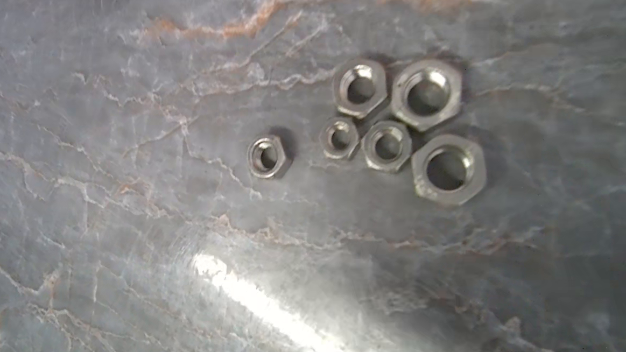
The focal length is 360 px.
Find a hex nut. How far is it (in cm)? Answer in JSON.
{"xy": [360, 78], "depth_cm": 15.3}
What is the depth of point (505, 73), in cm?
13.4
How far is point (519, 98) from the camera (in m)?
0.13
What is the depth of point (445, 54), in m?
0.14
